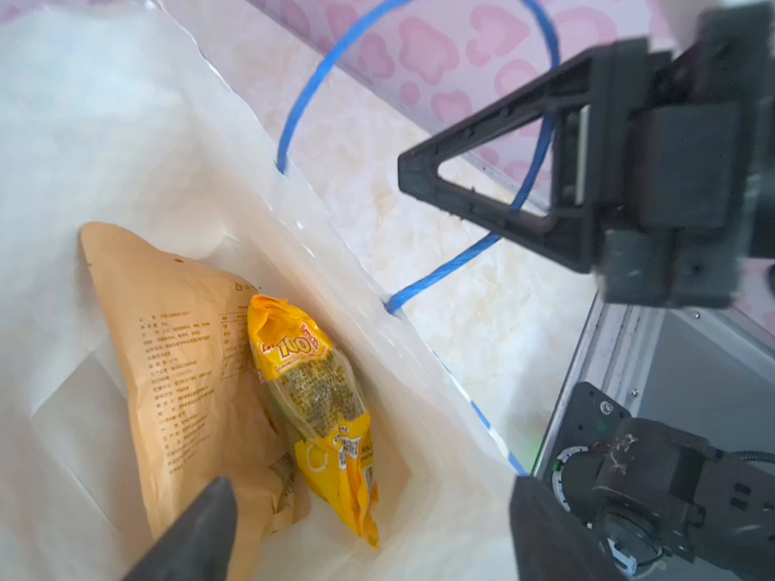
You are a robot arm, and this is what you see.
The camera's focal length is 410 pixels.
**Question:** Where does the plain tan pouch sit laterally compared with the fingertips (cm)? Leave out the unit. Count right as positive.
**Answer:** -11.5

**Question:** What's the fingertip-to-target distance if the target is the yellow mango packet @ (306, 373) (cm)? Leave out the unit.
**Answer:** 20.5

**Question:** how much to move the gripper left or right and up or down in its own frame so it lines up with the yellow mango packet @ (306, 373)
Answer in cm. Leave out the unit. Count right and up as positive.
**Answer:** -4.3, -10.8

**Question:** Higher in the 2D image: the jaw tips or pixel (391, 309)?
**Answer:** Pixel (391, 309)

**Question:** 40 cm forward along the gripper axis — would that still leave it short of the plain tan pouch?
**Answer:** No

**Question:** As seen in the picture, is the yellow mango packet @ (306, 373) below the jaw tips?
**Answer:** No

